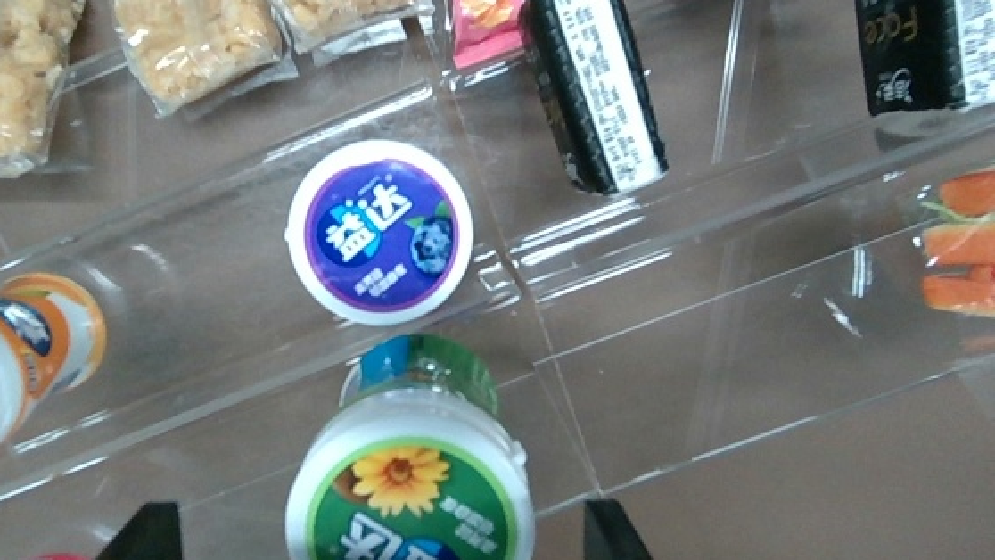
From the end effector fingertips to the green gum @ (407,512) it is 0.9 centimetres.
